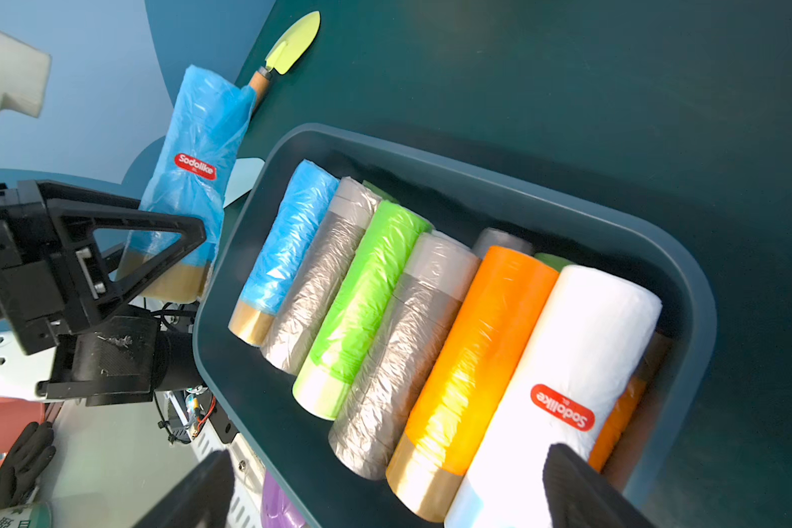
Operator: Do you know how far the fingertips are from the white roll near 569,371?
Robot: The white roll near 569,371 is 11.0 cm away.
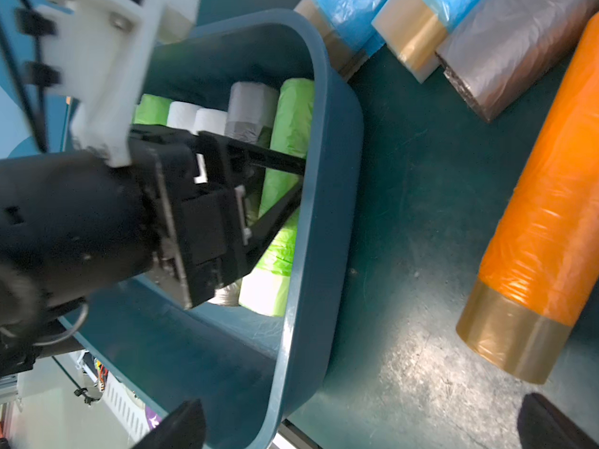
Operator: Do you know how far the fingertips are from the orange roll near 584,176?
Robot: The orange roll near 584,176 is 12.2 cm away.
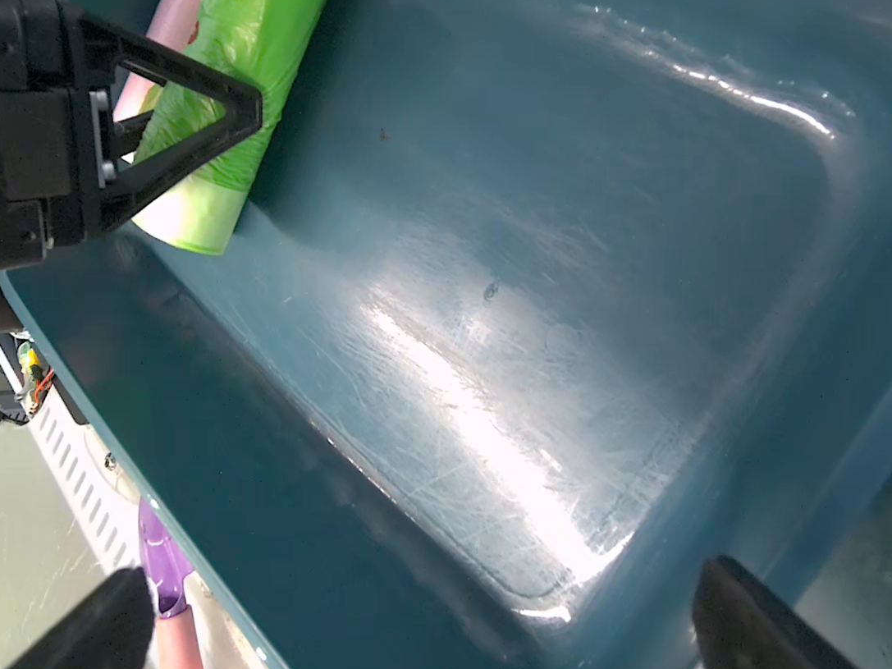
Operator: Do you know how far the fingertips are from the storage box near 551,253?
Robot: The storage box near 551,253 is 14.8 cm away.
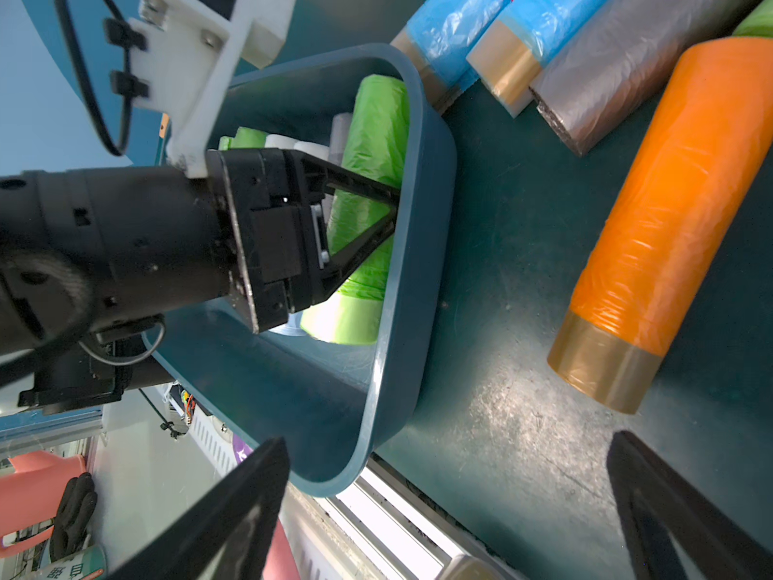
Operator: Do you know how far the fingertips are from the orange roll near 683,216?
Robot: The orange roll near 683,216 is 12.6 cm away.
